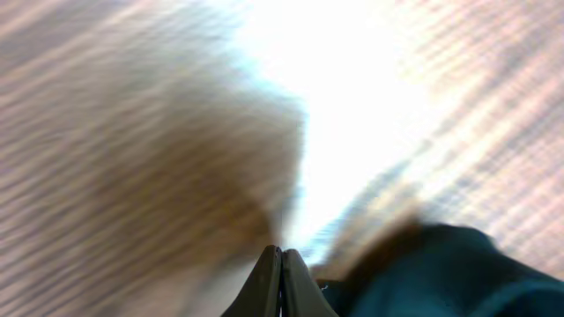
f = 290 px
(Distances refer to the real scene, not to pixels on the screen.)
* **the point at 191,106 distance from the point at 28,191:** 6 cm.
* **depth at the point at 546,121:** 11 cm.
* **camera depth of the point at 328,268:** 11 cm.
* **the point at 518,139–the point at 328,268 distance:** 9 cm.
* **the point at 518,139 depth from viewpoint:** 11 cm.
